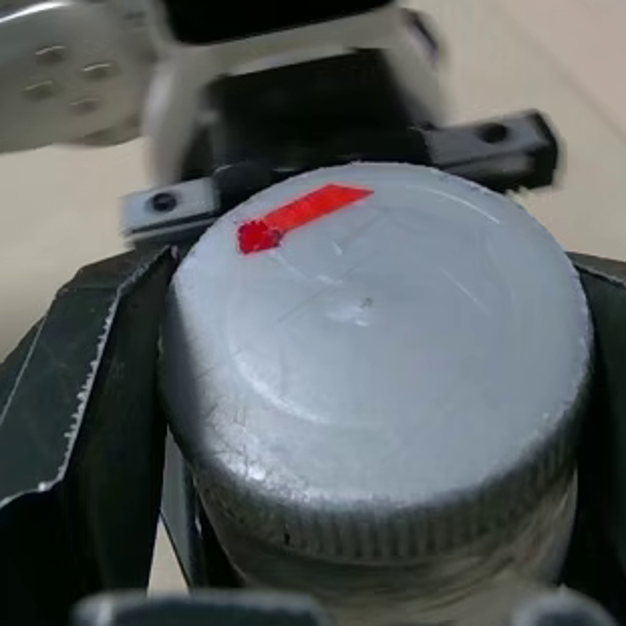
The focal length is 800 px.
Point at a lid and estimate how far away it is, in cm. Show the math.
Pixel: (375, 351)
Edge pixels: (164, 363), (588, 363)
Apparent size = 588 - 164 = 424 px
Real size ≈ 4.3 cm
Distance = focal length × real size / apparent size = 800 × 4.3 / 424 = 8.1 cm
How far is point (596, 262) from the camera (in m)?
0.089
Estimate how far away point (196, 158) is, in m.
0.152
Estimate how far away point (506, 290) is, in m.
0.085
